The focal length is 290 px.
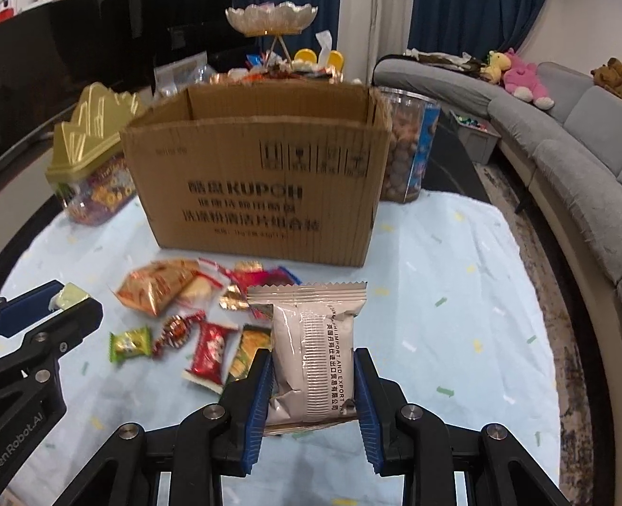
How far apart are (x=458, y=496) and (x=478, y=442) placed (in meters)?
0.143

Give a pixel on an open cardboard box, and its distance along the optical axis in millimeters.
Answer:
(260,188), 236 millimeters

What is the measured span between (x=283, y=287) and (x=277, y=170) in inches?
5.21

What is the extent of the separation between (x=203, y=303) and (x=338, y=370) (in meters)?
0.188

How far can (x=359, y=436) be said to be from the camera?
176 millimetres

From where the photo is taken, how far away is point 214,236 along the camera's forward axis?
0.932ft

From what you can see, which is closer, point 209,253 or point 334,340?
point 334,340

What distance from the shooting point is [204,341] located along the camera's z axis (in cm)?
21.2

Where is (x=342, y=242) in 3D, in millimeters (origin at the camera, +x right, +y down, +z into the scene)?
(29, -10, 269)

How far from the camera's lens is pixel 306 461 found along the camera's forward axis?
0.163 meters

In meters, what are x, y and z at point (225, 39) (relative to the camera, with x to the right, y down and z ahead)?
(-0.634, -1.627, 1.710)

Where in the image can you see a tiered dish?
(272,22)

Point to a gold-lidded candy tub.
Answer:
(89, 165)

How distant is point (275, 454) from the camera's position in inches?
6.55

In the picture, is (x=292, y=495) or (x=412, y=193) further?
(x=412, y=193)

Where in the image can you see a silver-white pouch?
[312, 350]

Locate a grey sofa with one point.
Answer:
[592,179]

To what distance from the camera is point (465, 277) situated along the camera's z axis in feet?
0.945

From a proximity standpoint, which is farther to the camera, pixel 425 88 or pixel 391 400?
pixel 425 88

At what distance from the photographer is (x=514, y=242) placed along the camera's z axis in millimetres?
342

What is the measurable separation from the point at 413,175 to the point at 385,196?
50 mm

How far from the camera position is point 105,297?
0.257 m
